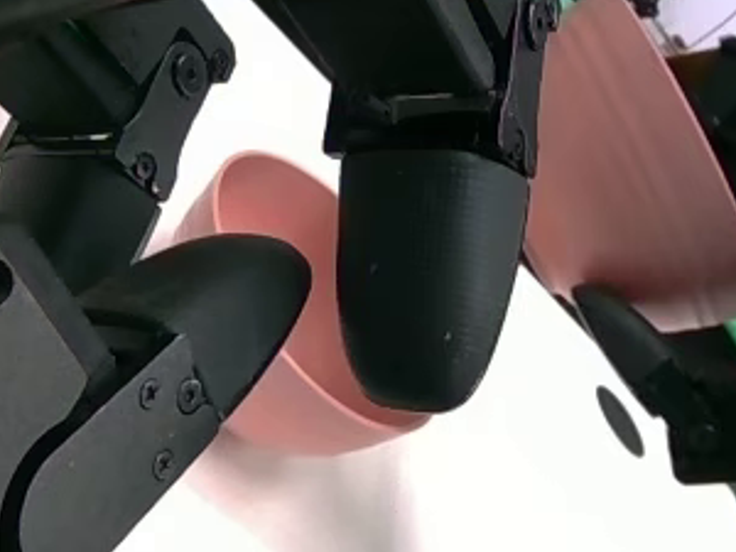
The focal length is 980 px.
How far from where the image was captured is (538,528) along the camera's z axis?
49.9 cm

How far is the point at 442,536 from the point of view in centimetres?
42.1

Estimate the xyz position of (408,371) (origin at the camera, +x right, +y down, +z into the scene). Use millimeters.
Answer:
(6, 13, 140)

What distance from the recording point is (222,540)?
31.5 cm

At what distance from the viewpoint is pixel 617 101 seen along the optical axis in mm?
263

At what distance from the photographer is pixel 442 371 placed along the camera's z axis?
13.9 centimetres

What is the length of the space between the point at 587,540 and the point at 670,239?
320 mm

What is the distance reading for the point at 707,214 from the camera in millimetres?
249

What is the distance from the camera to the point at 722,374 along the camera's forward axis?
0.882 feet

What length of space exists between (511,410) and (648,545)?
0.443 feet

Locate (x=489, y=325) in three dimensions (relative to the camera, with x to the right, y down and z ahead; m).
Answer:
(0.018, 0.007, 0.142)

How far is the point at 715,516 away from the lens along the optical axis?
751 millimetres

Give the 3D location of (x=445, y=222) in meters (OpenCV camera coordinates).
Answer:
(0.011, -0.008, 0.136)

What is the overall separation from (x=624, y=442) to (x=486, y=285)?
577mm

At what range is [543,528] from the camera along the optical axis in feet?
1.646

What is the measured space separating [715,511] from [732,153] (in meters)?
0.558
